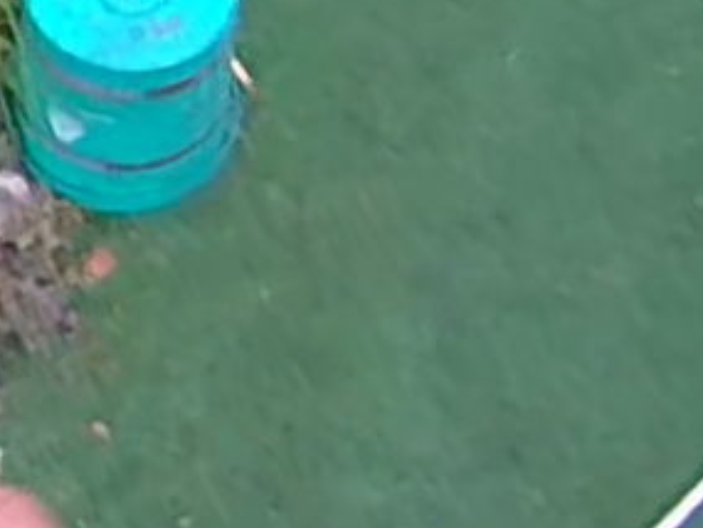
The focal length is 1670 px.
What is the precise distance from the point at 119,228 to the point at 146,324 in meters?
0.119

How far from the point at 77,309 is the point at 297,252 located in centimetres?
25.9

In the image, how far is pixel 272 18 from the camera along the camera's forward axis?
203.2cm

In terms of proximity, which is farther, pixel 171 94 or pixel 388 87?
pixel 388 87

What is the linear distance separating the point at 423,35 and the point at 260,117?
247 mm

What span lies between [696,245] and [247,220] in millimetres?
526

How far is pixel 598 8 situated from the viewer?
2.127 m

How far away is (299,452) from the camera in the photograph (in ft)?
5.864

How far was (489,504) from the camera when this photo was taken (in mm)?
1789

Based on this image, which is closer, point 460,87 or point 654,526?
point 654,526

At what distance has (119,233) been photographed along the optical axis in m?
1.859

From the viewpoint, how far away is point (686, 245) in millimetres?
1969

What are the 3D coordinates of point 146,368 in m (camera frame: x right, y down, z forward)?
(-0.220, 0.113, 1.797)

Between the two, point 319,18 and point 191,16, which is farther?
point 319,18

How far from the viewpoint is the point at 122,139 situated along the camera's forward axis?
5.770 feet

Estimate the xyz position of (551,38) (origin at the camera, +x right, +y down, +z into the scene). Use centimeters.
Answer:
(25.1, -28.3, 209.4)

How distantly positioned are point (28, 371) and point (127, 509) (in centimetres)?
18.1

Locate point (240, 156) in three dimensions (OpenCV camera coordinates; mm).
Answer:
(-129, -124, 1928)

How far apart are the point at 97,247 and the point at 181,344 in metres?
0.146

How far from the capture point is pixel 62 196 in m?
1.842

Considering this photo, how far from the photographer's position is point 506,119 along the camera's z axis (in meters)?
2.022
